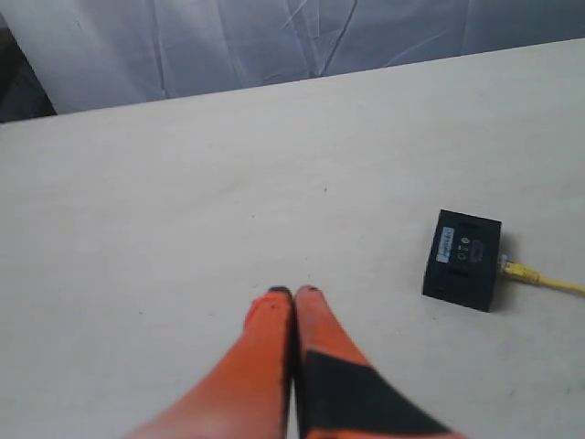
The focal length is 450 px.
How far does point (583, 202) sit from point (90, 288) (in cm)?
48.9

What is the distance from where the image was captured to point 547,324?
1.187 ft

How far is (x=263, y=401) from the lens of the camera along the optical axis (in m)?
0.068

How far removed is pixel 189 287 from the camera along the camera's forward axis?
0.422 m

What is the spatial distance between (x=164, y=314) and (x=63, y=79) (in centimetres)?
52.2

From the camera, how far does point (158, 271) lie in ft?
1.440

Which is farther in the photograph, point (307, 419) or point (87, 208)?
point (87, 208)

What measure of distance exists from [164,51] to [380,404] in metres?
0.761

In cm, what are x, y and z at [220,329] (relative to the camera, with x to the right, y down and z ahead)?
(-6.0, 11.2, 38.7)

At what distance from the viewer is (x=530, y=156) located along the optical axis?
507mm

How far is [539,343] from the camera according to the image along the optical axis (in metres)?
0.351

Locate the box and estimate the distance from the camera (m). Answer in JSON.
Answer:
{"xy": [463, 258], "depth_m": 0.385}

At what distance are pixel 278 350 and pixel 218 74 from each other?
0.761 m

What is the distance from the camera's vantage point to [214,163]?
55.1cm

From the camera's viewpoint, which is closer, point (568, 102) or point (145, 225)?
point (145, 225)

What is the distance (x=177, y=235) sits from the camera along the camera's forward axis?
1.545 feet

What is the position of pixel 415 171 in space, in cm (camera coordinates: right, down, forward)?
(14.0, -3.1, 50.7)

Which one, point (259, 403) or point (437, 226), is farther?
point (437, 226)
